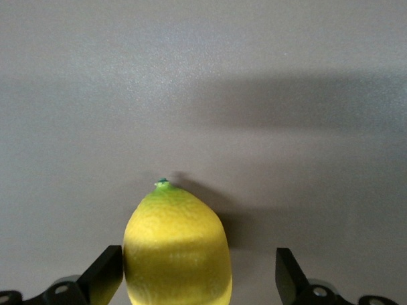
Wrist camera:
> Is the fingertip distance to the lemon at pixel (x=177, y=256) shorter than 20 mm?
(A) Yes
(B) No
(B) No
